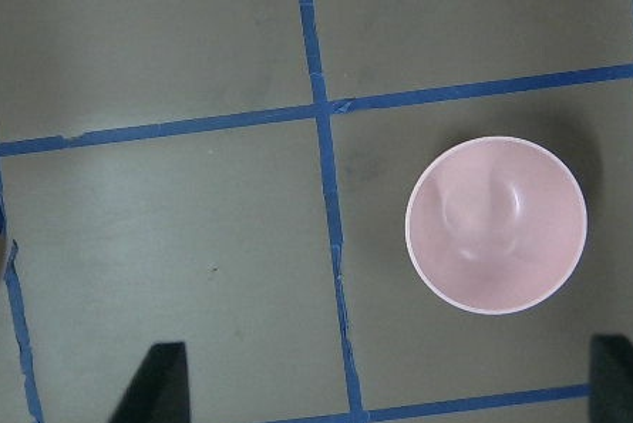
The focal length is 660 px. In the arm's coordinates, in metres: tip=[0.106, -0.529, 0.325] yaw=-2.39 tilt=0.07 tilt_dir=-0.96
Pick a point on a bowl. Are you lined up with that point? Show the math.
Bowl: pixel (495, 214)
Where the gripper would land: (352, 178)
Gap right in the picture ~ 0.104 m
Gap up in the picture ~ -0.029 m
Picture right, in the arm's axes = (cos(yaw), sin(yaw)) = (cos(-2.39), sin(-2.39)) = (-0.731, -0.683)
Picture up, in the arm's axes = (-sin(yaw), cos(yaw)) = (0.683, -0.731)
Move = gap right * picture right + gap up * picture up = 0.104 * (-0.731, -0.683) + (-0.029) * (0.683, -0.731) = (-0.096, -0.050) m
Goal = tip + move = (0.106, -0.529) + (-0.096, -0.050) = (0.010, -0.579) m
Distance to move = sqrt((-0.096)**2 + (-0.050)**2) = 0.108 m
Lined up (within 0.02 m)? 0.108 >= 0.02, so no
